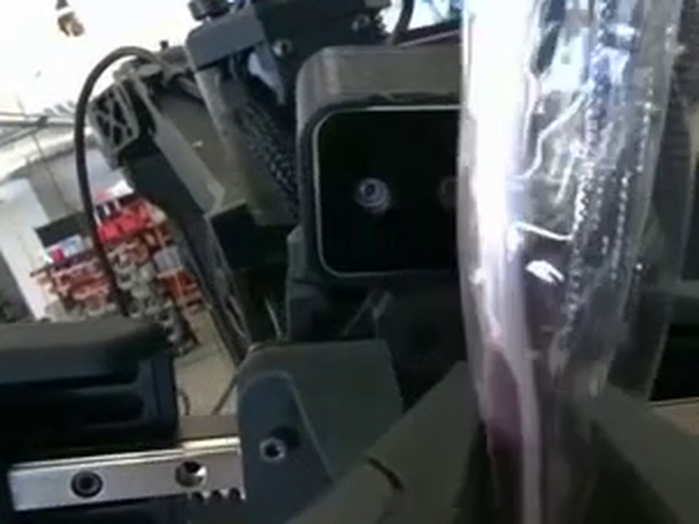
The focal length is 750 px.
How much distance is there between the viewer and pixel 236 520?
162 millimetres

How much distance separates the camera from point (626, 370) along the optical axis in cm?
9.1

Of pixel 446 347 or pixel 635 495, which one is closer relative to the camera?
pixel 635 495

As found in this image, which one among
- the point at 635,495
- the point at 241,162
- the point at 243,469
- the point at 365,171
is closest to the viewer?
the point at 635,495

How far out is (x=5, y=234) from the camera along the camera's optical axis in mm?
4600

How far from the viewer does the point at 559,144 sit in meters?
0.084

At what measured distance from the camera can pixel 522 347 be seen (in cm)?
8.6

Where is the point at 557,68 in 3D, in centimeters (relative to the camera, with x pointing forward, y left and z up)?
(8.3, -2.4, 2.2)

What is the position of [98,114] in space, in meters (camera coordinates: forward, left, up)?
(0.478, 0.150, 0.089)

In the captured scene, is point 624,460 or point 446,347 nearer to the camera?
point 624,460

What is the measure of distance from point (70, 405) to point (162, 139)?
26.4cm

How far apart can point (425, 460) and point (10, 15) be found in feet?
15.277

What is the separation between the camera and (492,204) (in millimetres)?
87

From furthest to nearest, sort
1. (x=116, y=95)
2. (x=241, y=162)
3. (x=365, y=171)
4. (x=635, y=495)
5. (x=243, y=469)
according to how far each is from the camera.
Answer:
1. (x=116, y=95)
2. (x=241, y=162)
3. (x=365, y=171)
4. (x=243, y=469)
5. (x=635, y=495)

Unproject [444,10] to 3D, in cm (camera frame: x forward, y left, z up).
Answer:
(94.0, -12.2, 31.8)

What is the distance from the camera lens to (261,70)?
0.722 feet

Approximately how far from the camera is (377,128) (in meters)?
0.160

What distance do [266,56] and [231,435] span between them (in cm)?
10.9

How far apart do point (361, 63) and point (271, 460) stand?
0.088m

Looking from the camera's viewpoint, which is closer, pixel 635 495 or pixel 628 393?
pixel 635 495

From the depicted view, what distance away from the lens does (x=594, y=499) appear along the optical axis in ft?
0.279

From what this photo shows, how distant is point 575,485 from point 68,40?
457.5 cm

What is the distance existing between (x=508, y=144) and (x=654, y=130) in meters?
0.017
